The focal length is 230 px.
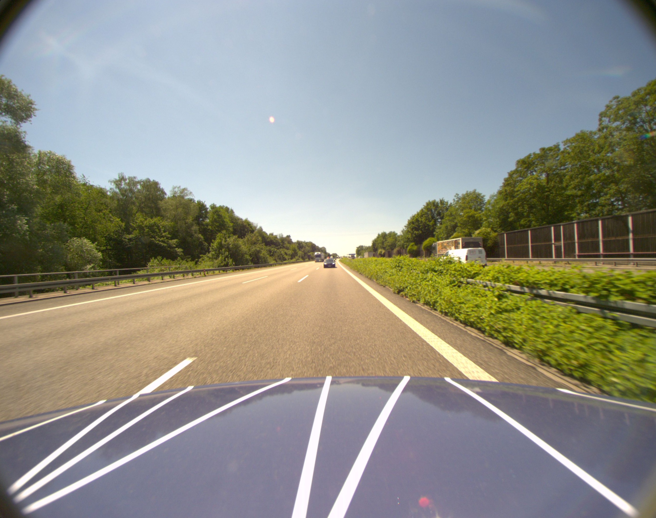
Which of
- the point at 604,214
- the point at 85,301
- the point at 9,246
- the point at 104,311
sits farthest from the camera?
the point at 604,214

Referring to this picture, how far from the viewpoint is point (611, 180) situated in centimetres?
2241

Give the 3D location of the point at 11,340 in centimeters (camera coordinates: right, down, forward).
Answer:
(-724, 178, 525)

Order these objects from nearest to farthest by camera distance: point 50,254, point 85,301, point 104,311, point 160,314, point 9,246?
point 160,314 → point 104,311 → point 85,301 → point 9,246 → point 50,254

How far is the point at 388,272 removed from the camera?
14.3 m

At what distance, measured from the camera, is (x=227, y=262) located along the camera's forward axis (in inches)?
1430

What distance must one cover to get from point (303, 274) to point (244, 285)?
29.0 ft

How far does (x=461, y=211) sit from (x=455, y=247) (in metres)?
21.4

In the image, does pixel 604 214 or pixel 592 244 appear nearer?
pixel 592 244

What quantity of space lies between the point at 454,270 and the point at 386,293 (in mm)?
3073

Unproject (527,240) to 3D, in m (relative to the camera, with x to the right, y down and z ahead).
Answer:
(24.78, -2.68, 28.77)

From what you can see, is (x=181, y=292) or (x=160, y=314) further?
(x=181, y=292)

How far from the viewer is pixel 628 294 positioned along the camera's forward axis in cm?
355

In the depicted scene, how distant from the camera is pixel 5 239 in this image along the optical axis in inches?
688

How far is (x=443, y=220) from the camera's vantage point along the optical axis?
55.0 metres

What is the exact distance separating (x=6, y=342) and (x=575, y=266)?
110 feet

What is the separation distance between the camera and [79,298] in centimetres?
1115

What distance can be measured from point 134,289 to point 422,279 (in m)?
16.3

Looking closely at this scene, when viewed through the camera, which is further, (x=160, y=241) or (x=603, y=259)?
(x=160, y=241)

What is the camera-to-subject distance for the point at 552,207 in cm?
2794

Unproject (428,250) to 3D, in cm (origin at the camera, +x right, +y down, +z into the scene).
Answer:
(2453, -277, 5681)

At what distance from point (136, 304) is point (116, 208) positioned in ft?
169

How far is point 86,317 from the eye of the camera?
285 inches
